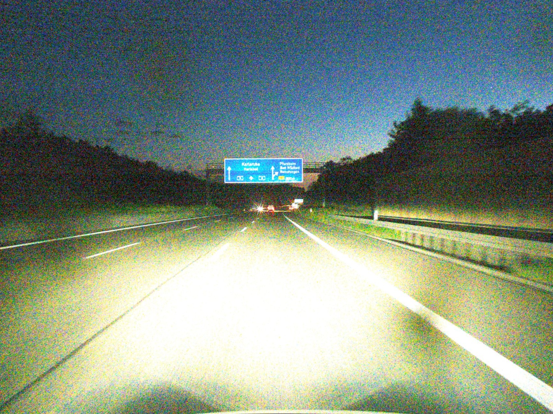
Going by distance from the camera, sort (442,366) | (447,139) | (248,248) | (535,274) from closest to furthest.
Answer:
1. (442,366)
2. (535,274)
3. (248,248)
4. (447,139)

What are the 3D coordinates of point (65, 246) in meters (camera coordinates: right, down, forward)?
(-7.59, 1.34, 20.07)

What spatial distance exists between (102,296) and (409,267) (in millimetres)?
8208

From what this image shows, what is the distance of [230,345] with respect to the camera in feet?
20.4

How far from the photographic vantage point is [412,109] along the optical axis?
4829cm

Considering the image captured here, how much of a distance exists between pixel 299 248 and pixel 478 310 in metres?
11.9

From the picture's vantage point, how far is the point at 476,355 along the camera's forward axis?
5864mm

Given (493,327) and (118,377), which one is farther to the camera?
(493,327)

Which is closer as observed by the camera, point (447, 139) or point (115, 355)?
point (115, 355)

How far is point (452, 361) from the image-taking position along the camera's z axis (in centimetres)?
566

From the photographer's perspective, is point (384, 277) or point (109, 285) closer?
point (109, 285)

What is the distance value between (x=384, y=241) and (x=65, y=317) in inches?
754

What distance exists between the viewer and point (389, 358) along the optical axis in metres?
5.73

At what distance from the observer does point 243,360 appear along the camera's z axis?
18.7 feet

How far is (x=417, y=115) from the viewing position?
47.6 meters

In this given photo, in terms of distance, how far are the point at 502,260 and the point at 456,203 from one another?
6128 mm

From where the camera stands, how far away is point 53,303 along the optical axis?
28.5ft

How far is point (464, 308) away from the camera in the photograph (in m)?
8.60

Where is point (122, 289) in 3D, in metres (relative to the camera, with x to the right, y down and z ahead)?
(-2.77, 1.42, 10.04)

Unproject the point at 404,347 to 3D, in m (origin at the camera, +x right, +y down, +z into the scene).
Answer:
(1.40, 1.48, 6.12)

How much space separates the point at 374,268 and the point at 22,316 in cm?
878

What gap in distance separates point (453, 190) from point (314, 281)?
1392 centimetres

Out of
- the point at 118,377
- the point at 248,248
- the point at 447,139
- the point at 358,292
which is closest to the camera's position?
the point at 118,377
